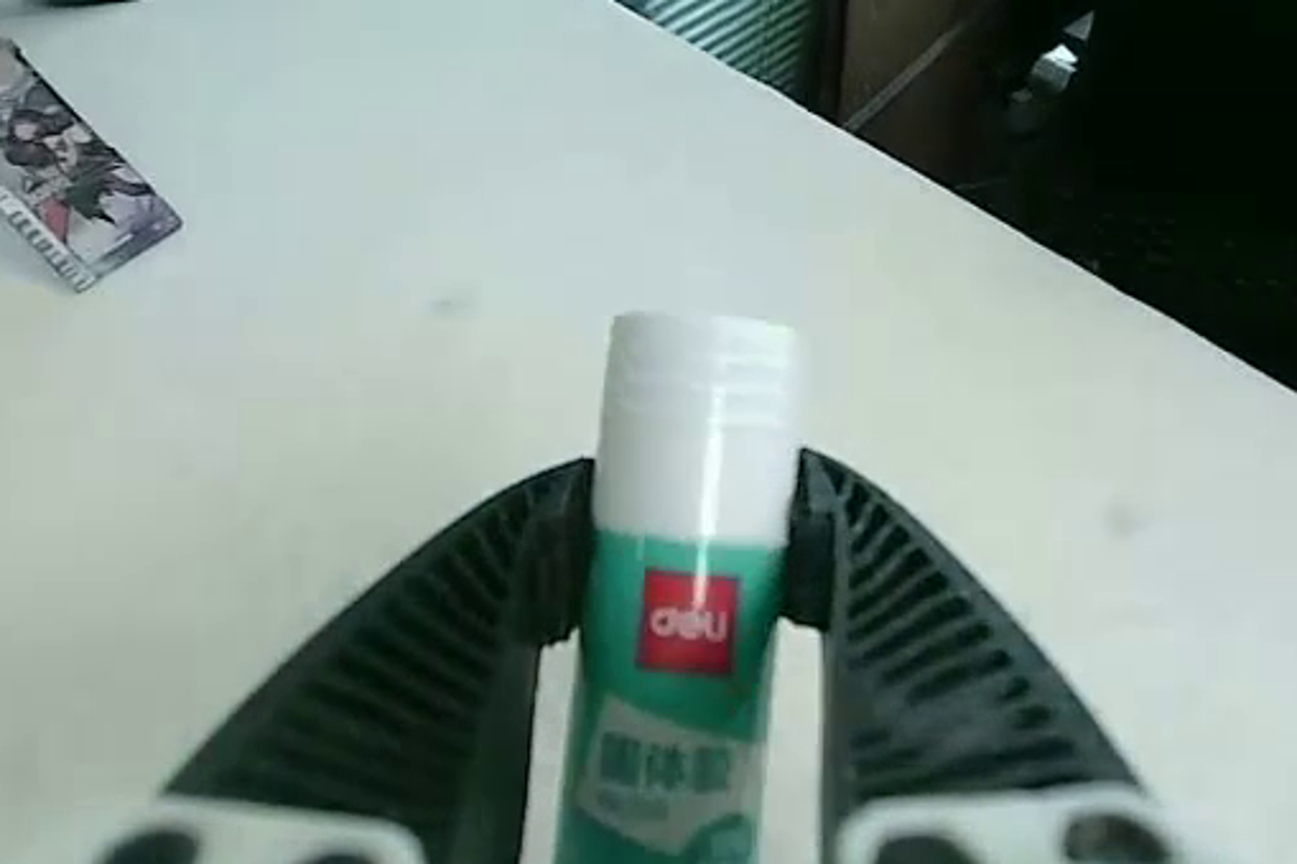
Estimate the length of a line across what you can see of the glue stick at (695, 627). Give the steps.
Actual size ~ 2.1 cm
Opposite edges: (583, 616), (773, 635)
Size in the image = sqrt((773 - 583)**2 + (635 - 616)**2) = 191 px
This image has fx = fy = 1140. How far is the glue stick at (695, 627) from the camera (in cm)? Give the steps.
Distance = focal length * actual size / size in the image = 1140 * 2.1 / 191 = 12.5 cm
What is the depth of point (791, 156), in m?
0.529
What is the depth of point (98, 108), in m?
0.490
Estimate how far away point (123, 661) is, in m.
0.338
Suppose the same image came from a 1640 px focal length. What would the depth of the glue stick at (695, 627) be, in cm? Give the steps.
Distance = focal length * actual size / size in the image = 1640 * 2.1 / 191 = 18.0 cm
